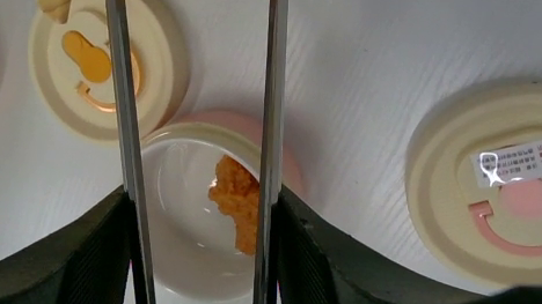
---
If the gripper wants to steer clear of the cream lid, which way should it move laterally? Left.
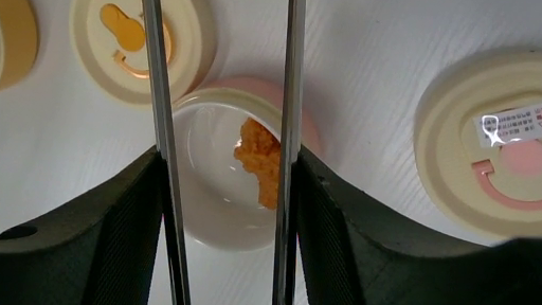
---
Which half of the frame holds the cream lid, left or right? Right.
